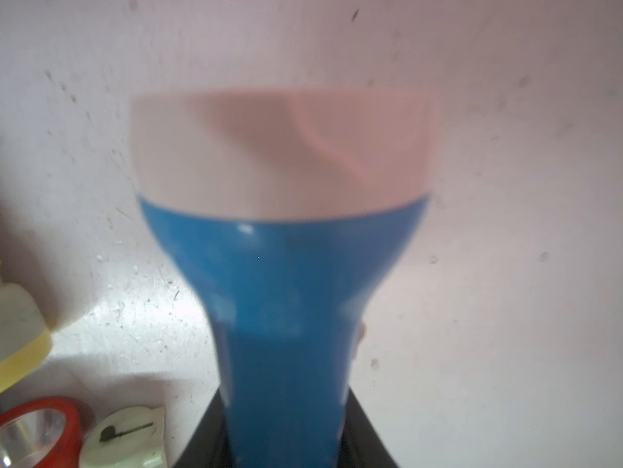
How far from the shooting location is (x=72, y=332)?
116 millimetres

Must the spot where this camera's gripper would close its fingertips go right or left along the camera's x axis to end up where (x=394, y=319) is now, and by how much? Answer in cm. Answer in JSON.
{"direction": "right", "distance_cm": 5.8}

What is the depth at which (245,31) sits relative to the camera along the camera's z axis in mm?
107

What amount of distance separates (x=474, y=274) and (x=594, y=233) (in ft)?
0.281

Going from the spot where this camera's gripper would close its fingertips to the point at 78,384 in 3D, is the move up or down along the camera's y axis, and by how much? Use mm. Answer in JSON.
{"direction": "down", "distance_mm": 22}

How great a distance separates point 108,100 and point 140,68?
1.8 centimetres

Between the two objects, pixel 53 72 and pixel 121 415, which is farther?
pixel 121 415

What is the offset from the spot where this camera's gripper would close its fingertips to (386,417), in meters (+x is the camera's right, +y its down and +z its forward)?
(0.059, 0.064, 0.087)

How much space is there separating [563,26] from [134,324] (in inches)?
10.11

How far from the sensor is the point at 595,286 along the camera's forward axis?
0.654 ft

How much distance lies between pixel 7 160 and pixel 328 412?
14.8 centimetres

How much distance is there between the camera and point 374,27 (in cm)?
12.1

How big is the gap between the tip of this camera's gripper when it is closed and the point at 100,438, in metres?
0.101

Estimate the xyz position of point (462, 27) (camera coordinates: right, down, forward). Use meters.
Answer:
(0.071, -0.091, 0.132)

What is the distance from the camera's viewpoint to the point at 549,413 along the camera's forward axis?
8.80 inches

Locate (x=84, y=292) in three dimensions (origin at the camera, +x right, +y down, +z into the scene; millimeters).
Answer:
(-107, 26, 113)

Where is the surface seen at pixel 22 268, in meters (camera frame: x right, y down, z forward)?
(-0.129, 0.014, 0.103)

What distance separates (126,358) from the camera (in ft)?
0.413

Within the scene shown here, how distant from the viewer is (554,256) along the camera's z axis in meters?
0.183

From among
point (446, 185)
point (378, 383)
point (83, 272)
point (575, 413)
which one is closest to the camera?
point (83, 272)

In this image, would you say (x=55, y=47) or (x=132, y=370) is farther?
(x=132, y=370)

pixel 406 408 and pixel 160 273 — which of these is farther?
pixel 406 408

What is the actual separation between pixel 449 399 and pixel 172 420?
7.11 inches

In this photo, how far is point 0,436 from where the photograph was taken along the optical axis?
4.00 inches

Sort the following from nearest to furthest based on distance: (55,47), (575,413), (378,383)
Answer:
1. (55,47)
2. (378,383)
3. (575,413)

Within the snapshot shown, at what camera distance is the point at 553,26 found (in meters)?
0.144

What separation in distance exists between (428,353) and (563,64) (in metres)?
0.165
